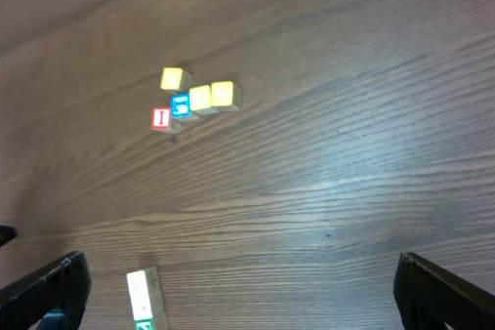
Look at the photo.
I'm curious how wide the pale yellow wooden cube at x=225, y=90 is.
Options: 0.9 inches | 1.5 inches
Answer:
1.5 inches
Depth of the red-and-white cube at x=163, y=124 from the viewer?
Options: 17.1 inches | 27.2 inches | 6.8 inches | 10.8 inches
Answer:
17.1 inches
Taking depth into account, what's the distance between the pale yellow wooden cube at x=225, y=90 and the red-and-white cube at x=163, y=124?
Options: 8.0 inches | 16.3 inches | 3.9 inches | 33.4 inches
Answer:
3.9 inches
